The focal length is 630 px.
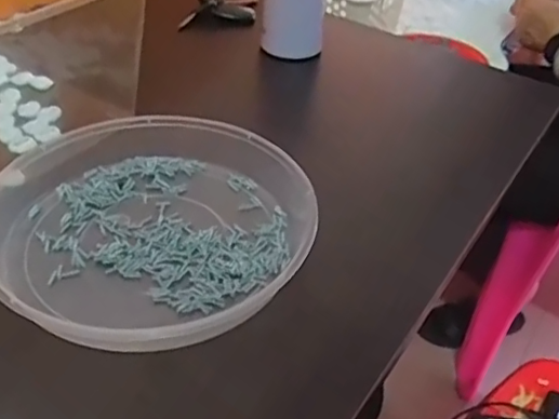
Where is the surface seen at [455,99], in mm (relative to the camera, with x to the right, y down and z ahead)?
(219, -137, 778)

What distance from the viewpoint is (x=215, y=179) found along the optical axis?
0.542 meters

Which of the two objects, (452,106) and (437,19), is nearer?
(452,106)

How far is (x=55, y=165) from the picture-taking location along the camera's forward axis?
0.548m

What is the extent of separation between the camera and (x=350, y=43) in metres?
0.811

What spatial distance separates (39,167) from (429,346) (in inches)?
40.18

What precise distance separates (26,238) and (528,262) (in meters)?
0.976

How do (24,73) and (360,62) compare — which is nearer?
(24,73)

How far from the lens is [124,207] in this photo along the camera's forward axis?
50.3cm

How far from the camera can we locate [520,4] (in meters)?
1.046

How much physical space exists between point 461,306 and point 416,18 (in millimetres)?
619

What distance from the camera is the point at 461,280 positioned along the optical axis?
4.322ft

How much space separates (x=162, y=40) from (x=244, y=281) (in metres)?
0.475

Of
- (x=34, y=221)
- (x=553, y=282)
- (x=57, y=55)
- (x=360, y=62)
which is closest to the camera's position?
(x=34, y=221)

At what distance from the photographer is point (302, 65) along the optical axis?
2.495 feet

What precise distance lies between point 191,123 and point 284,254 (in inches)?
6.13

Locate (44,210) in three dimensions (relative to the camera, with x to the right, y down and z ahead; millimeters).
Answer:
(-184, 0, 498)

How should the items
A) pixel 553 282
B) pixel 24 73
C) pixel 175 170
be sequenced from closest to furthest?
pixel 175 170, pixel 24 73, pixel 553 282

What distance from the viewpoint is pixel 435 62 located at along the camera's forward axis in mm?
772

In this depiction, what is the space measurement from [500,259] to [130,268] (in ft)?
3.014

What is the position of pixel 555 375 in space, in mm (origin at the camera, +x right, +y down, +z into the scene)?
(345, 208, 781)

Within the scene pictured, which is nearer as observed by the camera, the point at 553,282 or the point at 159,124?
the point at 159,124

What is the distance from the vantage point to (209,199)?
0.520 meters
